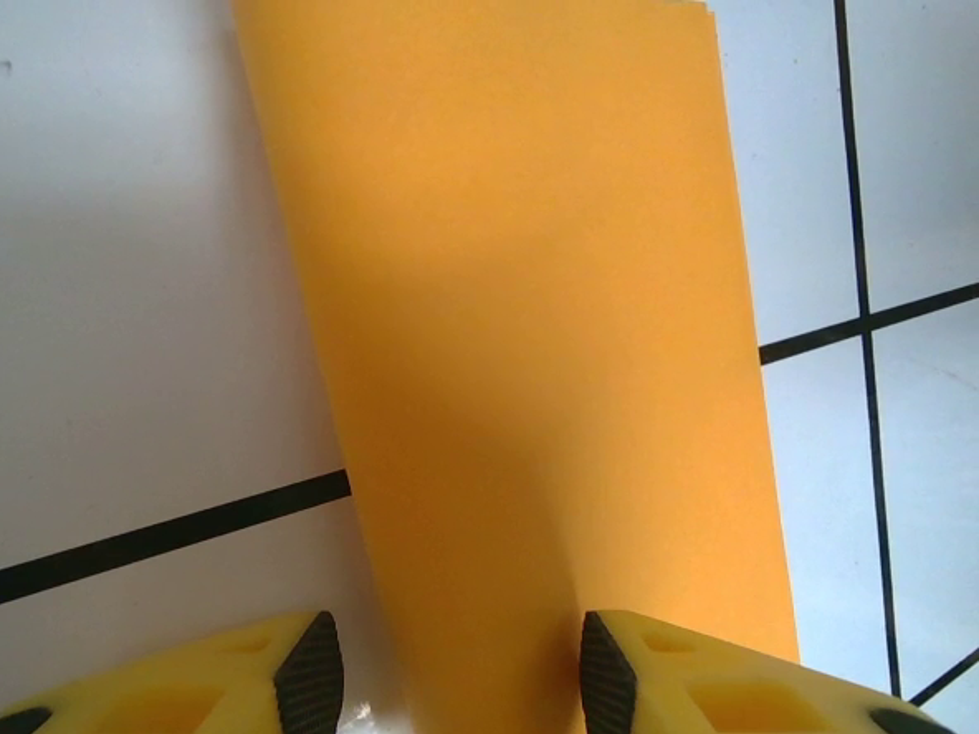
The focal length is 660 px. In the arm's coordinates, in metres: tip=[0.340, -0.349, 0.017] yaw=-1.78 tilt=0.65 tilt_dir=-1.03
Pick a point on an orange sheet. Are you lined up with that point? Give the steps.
Orange sheet: at (533, 331)
Going straight down, the gripper lands at: (446, 631)
Offset right in the picture ≈ 0.016 m
Offset up in the picture ≈ 0.045 m
Picture right, in the arm's axes = (cos(yaw), sin(yaw)) = (cos(-1.78), sin(-1.78)) = (-0.208, -0.978)
Picture up, in the arm's axes = (-sin(yaw), cos(yaw)) = (0.978, -0.208)
Move = offset right * picture right + offset up * picture up = 0.016 * (-0.208, -0.978) + 0.045 * (0.978, -0.208) = (0.041, -0.025) m
New position = tip + move = (0.340, -0.349) + (0.041, -0.025) = (0.381, -0.374) m
Length of the move = sqrt(0.041^2 + (-0.025)^2) = 0.048 m
Lined up (within 0.02 m)? 0.048 >= 0.02, so no
